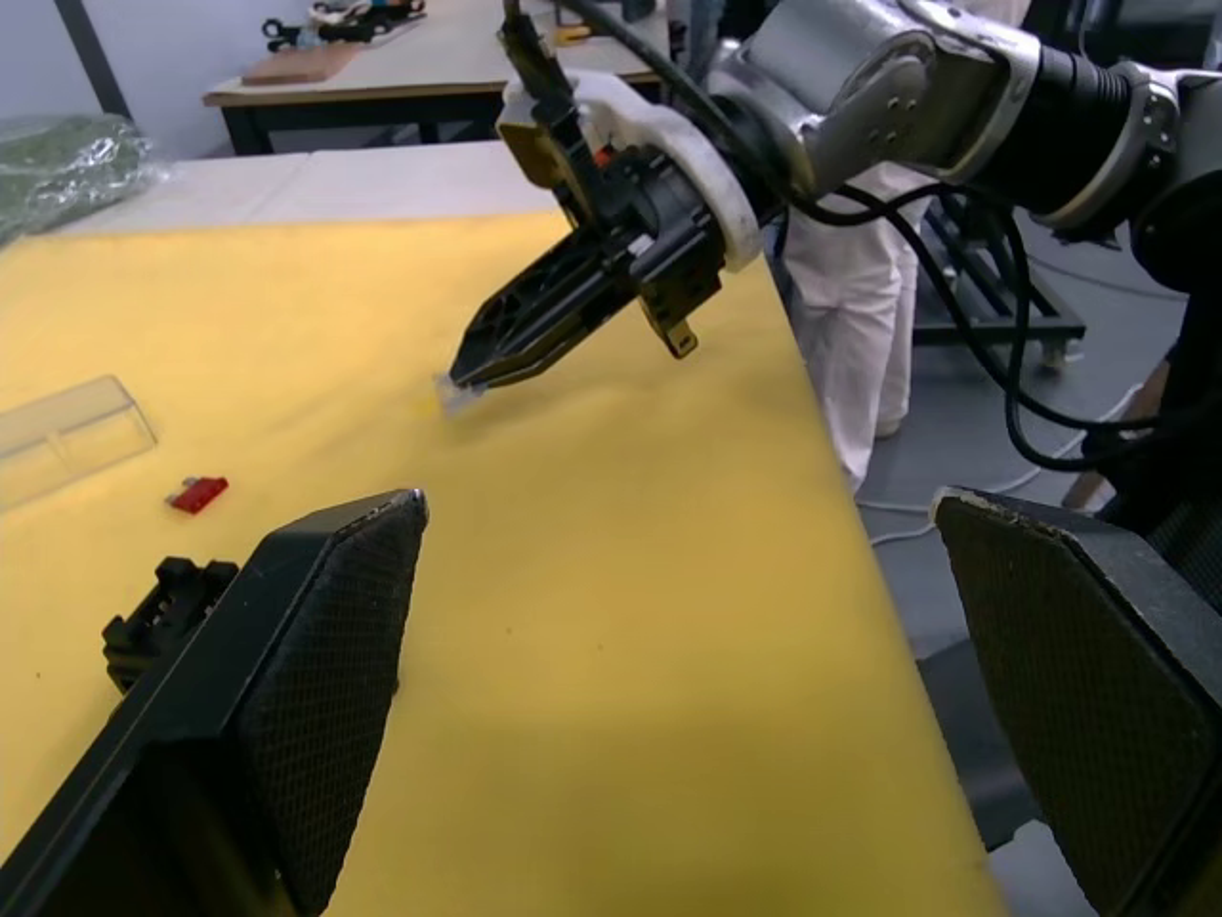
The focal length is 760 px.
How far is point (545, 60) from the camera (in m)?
0.26
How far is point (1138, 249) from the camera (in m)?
0.30
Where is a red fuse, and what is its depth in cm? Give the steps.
Location: (197, 491)
Endpoints: (178, 508), (212, 478)
Apparent size = √((212 - 178)² + (508 - 478)²) = 45 px
True size ≈ 1.7 cm
Distance = focal length · true size / apparent size = 760 · 1.7 / 45 = 28.7 cm
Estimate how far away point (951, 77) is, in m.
0.26
